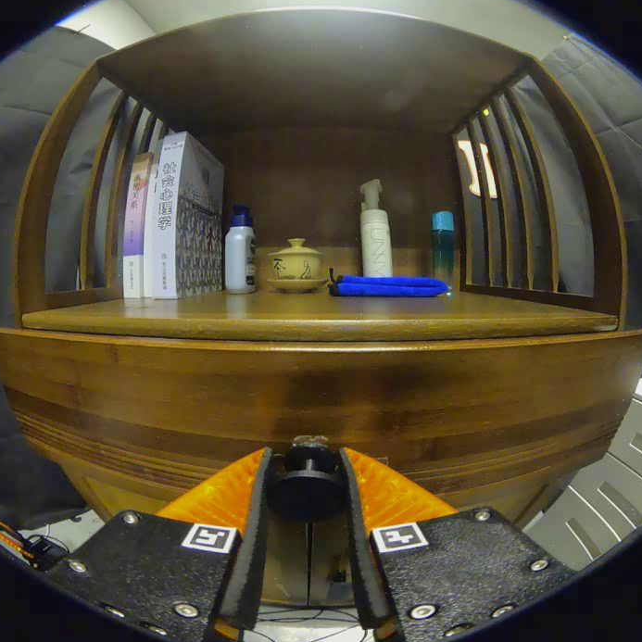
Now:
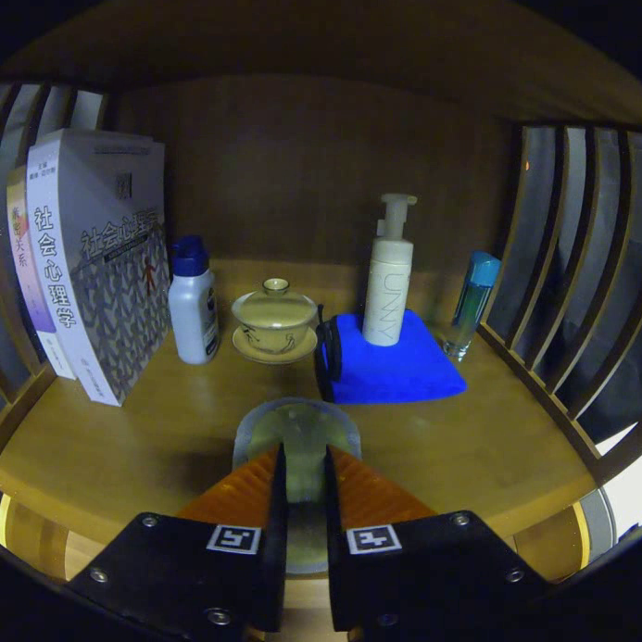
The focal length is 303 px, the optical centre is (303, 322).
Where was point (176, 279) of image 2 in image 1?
[231, 229]
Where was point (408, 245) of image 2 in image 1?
[383, 212]
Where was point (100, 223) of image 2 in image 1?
[194, 185]
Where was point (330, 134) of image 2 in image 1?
[326, 162]
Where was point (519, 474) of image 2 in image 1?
[509, 311]
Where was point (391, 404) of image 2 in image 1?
[385, 296]
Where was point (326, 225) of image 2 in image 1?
[331, 219]
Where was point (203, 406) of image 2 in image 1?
[241, 296]
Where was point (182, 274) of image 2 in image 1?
[235, 225]
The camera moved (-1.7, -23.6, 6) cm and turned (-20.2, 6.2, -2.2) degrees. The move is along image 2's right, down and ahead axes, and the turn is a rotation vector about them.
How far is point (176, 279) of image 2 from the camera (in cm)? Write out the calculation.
In image 1: (231, 229)
Lens distortion: too large to triangulate
Depth ≈ 24.3 cm
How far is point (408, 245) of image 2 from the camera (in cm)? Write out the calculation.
In image 1: (383, 212)
Lens distortion: too large to triangulate
Depth ≈ 27.8 cm
